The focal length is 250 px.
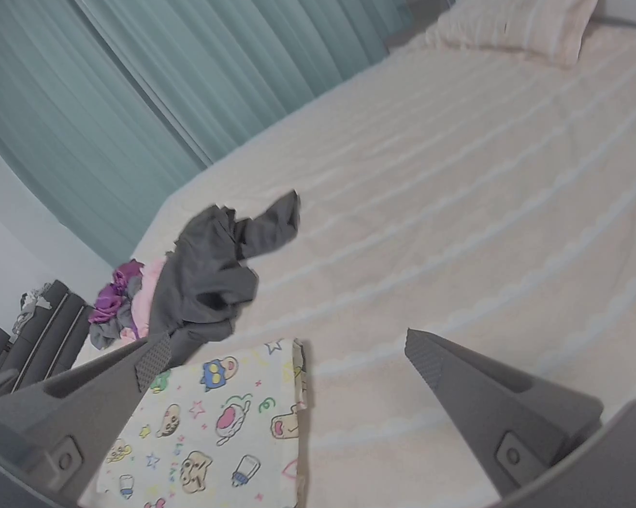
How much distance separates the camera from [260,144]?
102.2 centimetres

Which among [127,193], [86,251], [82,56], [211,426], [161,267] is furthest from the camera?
[86,251]

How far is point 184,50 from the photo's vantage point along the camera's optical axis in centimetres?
100.7

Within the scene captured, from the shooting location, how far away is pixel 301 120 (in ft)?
3.07

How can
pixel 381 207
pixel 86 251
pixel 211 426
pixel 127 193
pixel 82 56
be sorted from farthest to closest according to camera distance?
pixel 86 251, pixel 127 193, pixel 82 56, pixel 381 207, pixel 211 426

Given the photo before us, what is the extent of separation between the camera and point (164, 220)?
3.353ft

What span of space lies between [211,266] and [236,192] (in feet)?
1.34

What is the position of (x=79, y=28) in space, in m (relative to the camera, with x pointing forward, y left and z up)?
(0.689, 1.421, 1.332)

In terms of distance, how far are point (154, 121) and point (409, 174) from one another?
162.7cm

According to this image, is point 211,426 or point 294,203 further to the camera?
point 294,203

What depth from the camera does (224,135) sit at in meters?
1.41

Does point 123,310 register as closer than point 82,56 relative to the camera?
Yes

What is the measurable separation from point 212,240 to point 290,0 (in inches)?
56.29

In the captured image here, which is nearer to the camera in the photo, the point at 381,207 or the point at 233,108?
the point at 381,207

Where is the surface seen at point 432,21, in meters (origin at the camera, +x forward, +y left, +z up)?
(0.970, -0.694, 1.228)

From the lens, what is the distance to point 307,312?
336 mm

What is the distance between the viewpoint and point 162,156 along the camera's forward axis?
1423mm

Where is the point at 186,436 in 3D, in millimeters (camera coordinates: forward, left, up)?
(247, 148, -229)

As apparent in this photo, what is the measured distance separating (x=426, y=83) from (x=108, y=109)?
5.974 ft

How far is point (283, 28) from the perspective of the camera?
104.2 cm

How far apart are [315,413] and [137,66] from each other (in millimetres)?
1798

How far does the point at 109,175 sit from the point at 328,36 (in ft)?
6.00

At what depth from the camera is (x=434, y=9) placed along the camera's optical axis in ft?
3.03
